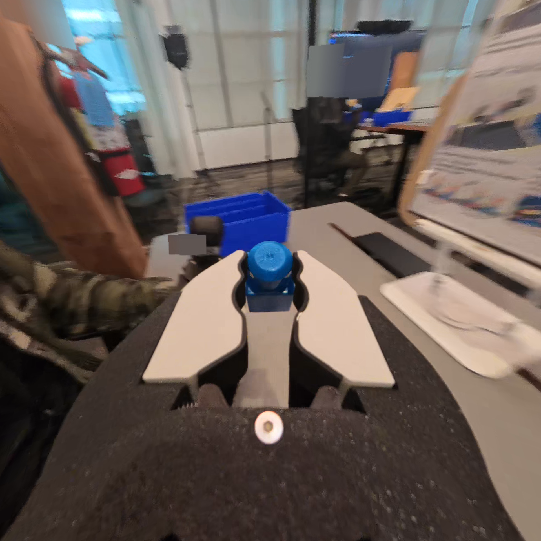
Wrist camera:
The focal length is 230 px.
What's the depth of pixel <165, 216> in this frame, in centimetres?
277.4 cm

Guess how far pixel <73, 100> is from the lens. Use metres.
0.587 m

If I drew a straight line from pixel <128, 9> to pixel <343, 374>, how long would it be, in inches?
210.1 in

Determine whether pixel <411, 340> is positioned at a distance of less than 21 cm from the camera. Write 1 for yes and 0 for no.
0

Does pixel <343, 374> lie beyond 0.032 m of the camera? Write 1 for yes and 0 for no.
1

